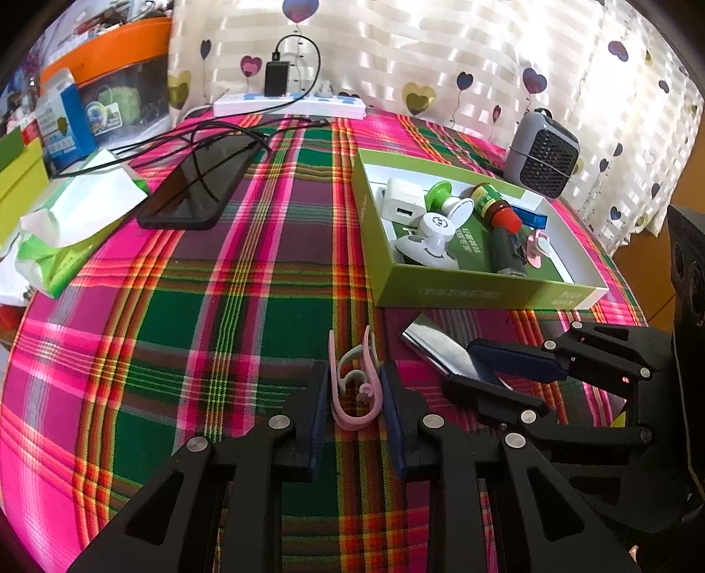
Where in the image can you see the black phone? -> 198,185
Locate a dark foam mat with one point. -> Not in frame.
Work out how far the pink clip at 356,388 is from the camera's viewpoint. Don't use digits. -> Thirteen centimetres.
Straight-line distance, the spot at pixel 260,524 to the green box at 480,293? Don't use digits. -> Sixteen centimetres.
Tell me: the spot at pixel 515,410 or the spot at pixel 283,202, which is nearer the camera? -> The spot at pixel 515,410.
